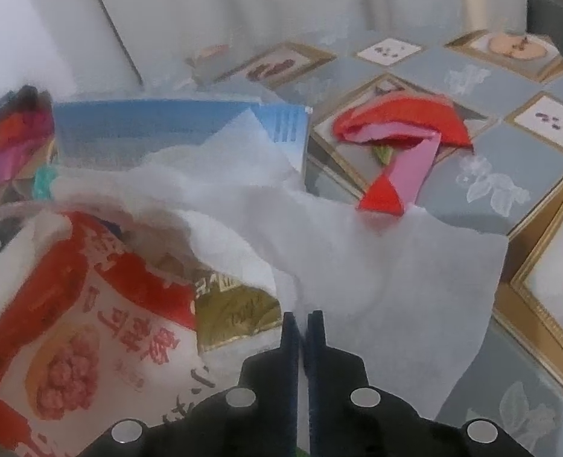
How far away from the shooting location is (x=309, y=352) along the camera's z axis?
98mm

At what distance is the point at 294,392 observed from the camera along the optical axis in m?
0.08

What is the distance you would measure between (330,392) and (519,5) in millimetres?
1079

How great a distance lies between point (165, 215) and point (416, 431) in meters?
0.14

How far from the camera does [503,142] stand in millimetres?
216

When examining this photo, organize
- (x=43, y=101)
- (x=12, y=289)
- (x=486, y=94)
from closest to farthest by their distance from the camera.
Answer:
(x=12, y=289) < (x=486, y=94) < (x=43, y=101)

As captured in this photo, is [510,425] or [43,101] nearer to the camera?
[510,425]

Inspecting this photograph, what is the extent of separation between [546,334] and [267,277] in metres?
0.13

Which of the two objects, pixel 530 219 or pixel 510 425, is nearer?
pixel 510 425

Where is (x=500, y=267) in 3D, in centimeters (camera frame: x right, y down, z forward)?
(10.5, 1.9, 15.5)

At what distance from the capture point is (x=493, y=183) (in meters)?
0.19

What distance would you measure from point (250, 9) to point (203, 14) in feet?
0.55

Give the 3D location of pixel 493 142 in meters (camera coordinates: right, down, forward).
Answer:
(0.144, -0.060, 0.219)

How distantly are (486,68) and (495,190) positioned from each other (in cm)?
17.6

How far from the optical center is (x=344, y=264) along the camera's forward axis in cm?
17.6

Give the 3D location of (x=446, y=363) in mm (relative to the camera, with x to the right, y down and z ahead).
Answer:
(68, 57, 136)

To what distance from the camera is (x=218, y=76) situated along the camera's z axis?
18.31 inches

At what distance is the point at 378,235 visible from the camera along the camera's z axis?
0.19m

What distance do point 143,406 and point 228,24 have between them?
120.3 centimetres

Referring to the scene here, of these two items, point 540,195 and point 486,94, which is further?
point 486,94

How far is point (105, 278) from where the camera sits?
20.0 centimetres

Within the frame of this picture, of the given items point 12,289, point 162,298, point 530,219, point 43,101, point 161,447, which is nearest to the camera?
point 161,447

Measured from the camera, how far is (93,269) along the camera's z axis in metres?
0.19
